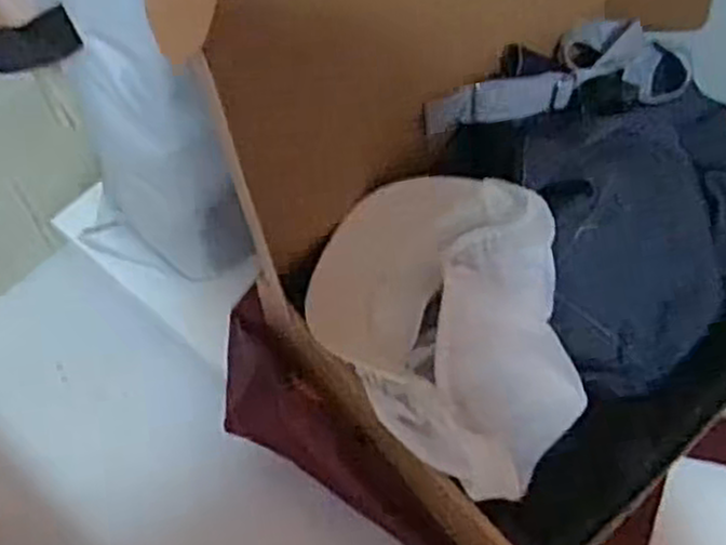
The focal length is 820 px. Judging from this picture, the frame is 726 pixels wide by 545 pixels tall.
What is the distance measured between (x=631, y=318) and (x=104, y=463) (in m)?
0.410

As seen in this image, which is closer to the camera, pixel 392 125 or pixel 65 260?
pixel 392 125

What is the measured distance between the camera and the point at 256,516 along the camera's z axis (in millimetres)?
651

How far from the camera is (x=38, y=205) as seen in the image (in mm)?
645

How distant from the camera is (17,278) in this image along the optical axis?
2.217 feet

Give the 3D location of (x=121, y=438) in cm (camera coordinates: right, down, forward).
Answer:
(-18.6, 12.7, 65.3)

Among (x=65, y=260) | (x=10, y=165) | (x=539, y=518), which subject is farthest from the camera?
(x=65, y=260)

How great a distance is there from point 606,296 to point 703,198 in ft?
0.343

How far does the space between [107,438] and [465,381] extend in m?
0.299

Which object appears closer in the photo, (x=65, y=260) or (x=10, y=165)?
(x=10, y=165)

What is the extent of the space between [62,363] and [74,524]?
12.2cm

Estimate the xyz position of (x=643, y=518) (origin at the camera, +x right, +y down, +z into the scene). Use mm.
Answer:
(186, 161, 544)

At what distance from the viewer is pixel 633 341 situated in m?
0.572

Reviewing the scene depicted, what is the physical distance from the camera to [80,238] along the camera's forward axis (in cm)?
64.5

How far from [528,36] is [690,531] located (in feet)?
1.181

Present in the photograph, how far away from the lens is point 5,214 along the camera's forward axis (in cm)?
62.0

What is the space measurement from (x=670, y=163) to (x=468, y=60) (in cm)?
16.8

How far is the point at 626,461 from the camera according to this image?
50.9 centimetres

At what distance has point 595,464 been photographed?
515mm

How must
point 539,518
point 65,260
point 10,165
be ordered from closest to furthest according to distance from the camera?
1. point 539,518
2. point 10,165
3. point 65,260

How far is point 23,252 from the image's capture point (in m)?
0.664

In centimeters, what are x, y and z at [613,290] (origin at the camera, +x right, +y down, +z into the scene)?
(17.8, 1.2, 57.6)
